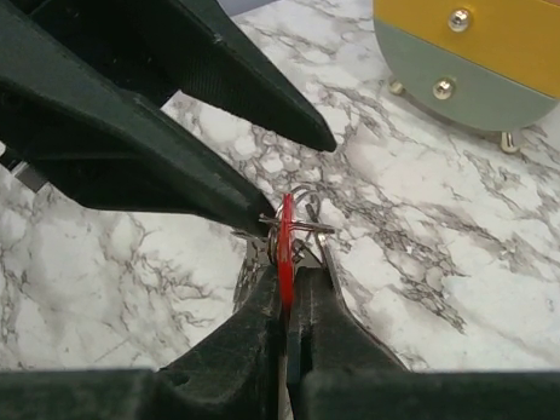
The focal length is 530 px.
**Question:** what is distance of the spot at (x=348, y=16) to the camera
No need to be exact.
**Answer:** About 0.75 m from the camera.

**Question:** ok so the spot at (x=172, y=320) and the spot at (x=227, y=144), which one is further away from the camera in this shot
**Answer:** The farther one is the spot at (x=227, y=144).

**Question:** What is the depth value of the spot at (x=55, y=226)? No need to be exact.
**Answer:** Its depth is about 0.52 m.

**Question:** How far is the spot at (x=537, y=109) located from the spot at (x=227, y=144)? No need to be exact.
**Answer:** ~0.32 m

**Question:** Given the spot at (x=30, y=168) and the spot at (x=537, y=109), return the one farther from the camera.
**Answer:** the spot at (x=537, y=109)

